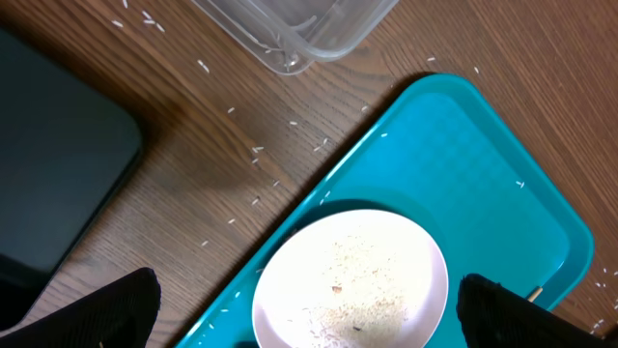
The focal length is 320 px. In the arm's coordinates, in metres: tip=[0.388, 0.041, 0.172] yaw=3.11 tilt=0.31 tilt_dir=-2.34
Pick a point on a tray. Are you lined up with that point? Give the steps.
Tray: pixel (438, 167)
Spot straight below the gripper: (264, 168)
Error right in the image ~ 0.162 m
Error up in the image ~ -0.005 m
Image right, in the arm's axes = (cos(yaw), sin(yaw)) = (cos(3.11), sin(3.11)) = (-1.000, 0.032)
Image up, in the arm's axes = (-sin(yaw), cos(yaw)) = (-0.032, -1.000)
Move = error right * image right + error up * image up = 0.162 * (-1.000, 0.032) + (-0.005) * (-0.032, -1.000) = (-0.162, 0.010) m
New position = tip + move = (0.388, 0.041) + (-0.162, 0.010) = (0.226, 0.051) m
Length of the move = sqrt((-0.162)**2 + 0.010**2) = 0.162 m
Lined up (within 0.02 m)? 0.162 >= 0.02, so no
